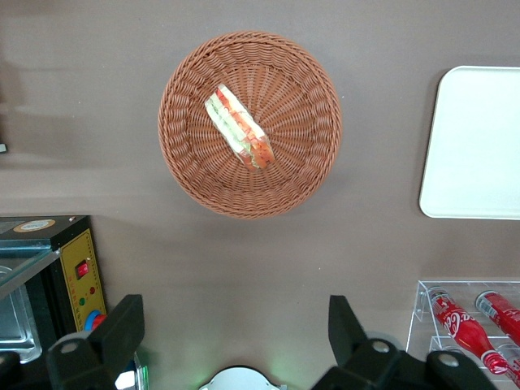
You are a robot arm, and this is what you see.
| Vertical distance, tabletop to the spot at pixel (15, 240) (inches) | 5 |
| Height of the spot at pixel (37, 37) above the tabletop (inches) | 0 |
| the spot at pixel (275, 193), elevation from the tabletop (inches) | 1 |
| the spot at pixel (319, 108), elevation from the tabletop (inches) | 1 |
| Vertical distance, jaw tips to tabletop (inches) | 17 |
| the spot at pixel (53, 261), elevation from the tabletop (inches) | 5 |
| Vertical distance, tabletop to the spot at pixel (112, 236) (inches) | 0 |
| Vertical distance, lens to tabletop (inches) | 22 |
